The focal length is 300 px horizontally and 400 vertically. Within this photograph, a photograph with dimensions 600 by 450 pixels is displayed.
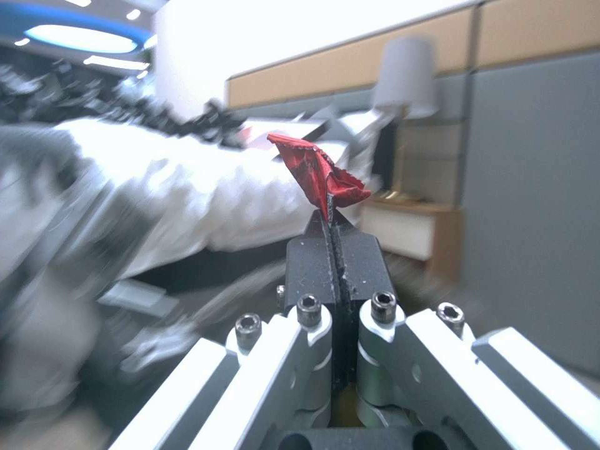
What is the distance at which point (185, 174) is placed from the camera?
0.815 metres

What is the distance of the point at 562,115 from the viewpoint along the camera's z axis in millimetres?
1066

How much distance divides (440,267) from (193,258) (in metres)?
0.925

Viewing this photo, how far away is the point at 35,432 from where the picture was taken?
0.655 metres

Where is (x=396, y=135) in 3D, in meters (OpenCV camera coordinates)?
(0.484, -0.346, 1.545)

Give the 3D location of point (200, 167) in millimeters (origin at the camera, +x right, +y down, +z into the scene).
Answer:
(-285, -124, 854)

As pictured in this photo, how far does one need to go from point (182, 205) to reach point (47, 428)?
0.470 meters

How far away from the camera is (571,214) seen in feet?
3.488

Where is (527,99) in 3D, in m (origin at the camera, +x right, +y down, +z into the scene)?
(0.853, -0.362, 1.138)

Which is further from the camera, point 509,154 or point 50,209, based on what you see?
point 509,154

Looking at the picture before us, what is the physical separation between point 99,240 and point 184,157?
0.255 meters

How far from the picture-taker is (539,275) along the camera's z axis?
1131 millimetres

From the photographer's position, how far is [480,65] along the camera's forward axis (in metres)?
1.255

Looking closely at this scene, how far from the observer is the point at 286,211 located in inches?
42.37

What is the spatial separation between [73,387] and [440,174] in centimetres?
145.6

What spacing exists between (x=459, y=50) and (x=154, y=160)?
127.5 centimetres

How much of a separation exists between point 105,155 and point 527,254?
1.422 m

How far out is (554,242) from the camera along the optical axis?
3.606 feet

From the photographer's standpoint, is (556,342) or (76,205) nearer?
(76,205)

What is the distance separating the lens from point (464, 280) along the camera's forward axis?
1.325 meters
